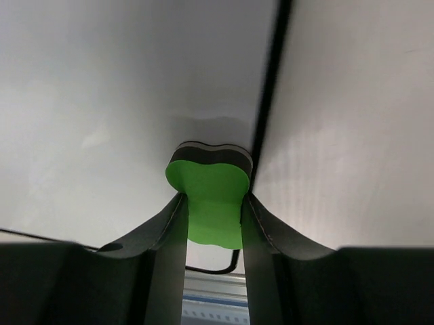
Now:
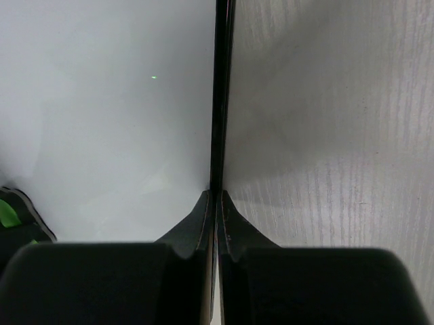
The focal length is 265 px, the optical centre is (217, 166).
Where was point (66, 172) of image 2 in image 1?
out of view
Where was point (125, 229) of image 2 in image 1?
[68, 149]
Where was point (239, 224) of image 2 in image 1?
on the gripper
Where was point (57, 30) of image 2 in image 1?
out of view
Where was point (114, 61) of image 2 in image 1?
out of view
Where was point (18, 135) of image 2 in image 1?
out of view
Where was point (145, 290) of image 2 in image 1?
on the gripper
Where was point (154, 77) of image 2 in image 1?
out of view
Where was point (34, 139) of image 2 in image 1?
out of view
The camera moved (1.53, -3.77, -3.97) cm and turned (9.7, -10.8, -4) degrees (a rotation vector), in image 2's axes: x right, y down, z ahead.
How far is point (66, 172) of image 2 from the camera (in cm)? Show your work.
In image 1: out of view, so can't triangulate
Depth by eye: about 19.4 cm
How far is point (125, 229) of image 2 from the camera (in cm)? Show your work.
In image 1: (68, 149)
Lens distortion: small
Corrected for the turn = (68, 149) rotated by (-9.7, 10.8, 4) degrees = (128, 186)
Parallax in y = 186 - 229 = -43 px
Pixels from centre = 186 - 166 = 20 px
Depth = (focal length * move down - pixels from centre * move ahead) / parallax = (265 * (-3.77) - 20 * (-3.97)) / (-43) = (-999.05 - (-79.4)) / (-43) = -919.65 / (-43) = 21.4 cm
